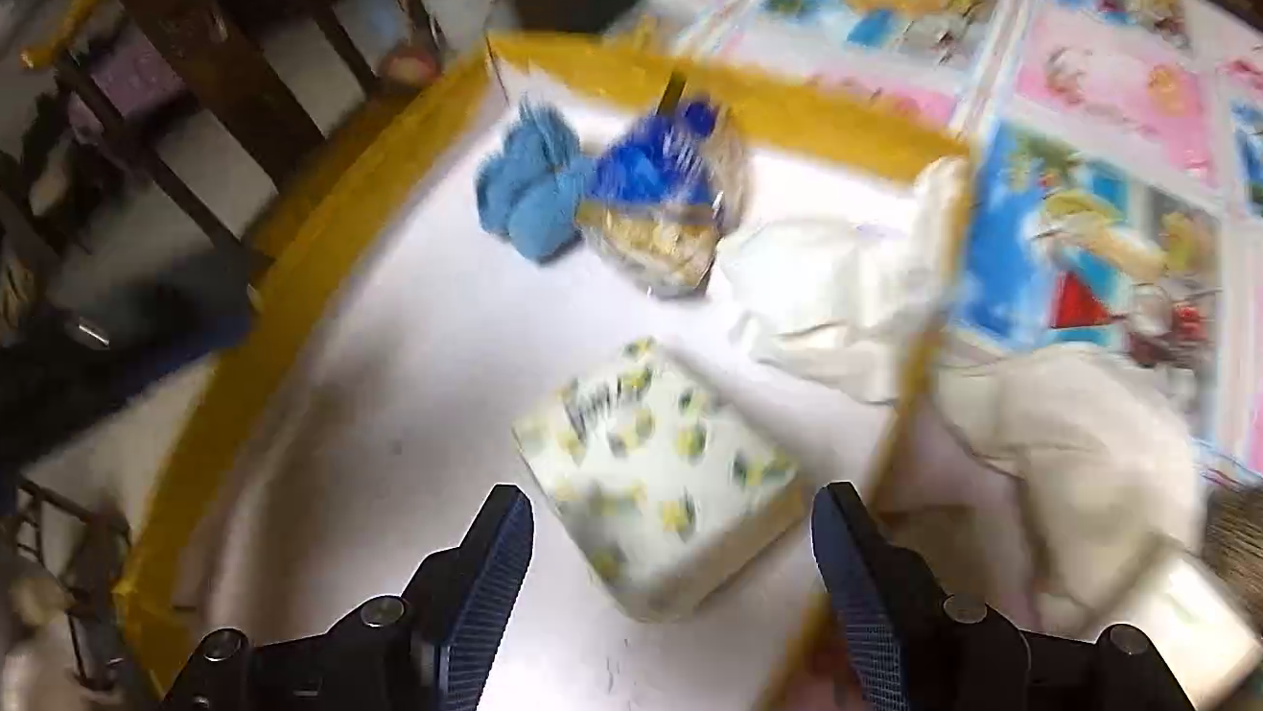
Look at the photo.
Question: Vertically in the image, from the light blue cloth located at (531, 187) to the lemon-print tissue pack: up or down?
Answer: Down

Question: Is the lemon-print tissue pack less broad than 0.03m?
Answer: No

